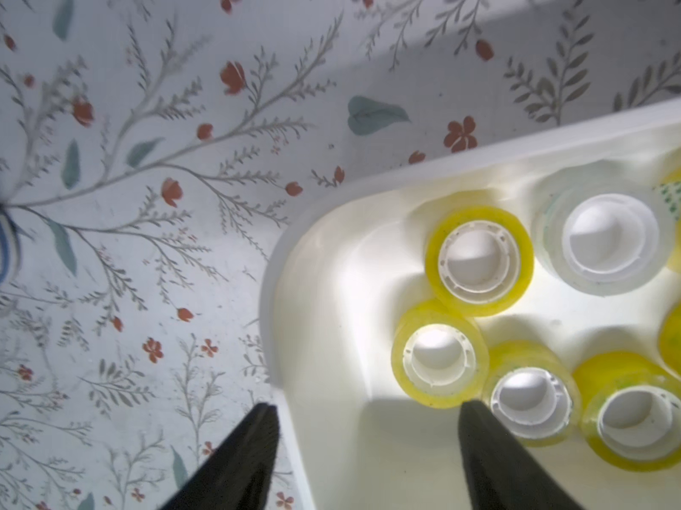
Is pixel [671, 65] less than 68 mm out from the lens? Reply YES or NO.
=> NO
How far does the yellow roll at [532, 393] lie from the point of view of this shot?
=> The distance from the camera to the yellow roll at [532, 393] is 5.8 in.
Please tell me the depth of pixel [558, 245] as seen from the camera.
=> Pixel [558, 245] appears at a camera distance of 4.6 in.
